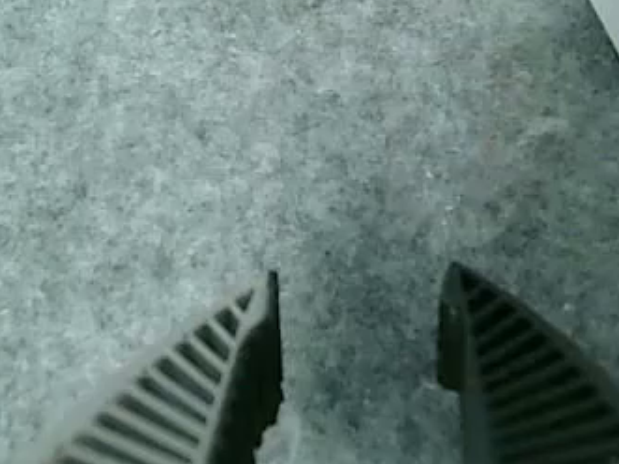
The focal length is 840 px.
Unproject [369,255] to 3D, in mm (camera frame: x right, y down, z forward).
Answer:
(11, 4, 158)

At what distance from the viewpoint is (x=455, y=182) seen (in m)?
0.158

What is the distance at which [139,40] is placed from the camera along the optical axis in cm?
17.6

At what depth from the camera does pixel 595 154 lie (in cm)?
15.4

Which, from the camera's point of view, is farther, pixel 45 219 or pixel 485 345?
pixel 45 219

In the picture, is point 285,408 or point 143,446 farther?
point 285,408

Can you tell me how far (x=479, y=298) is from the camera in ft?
0.405

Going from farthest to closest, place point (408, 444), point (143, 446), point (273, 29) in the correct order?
point (273, 29), point (408, 444), point (143, 446)

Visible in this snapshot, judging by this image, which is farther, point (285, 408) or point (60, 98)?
point (60, 98)

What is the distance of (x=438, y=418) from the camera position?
5.90 inches

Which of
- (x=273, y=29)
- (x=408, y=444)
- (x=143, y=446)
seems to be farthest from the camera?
(x=273, y=29)

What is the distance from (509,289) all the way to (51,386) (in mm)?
87

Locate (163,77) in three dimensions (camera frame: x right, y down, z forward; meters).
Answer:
(-0.030, -0.032, 0.173)

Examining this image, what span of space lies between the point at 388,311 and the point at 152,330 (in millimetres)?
44

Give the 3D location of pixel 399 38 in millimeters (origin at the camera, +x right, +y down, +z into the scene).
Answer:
(18, -39, 165)

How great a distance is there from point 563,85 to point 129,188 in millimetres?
87

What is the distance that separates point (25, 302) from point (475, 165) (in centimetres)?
9.0

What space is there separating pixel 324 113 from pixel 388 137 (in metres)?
0.014

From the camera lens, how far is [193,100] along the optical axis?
0.171 meters

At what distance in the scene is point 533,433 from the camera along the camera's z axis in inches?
3.76

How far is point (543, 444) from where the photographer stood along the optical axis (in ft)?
0.306

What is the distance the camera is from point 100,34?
17.7cm
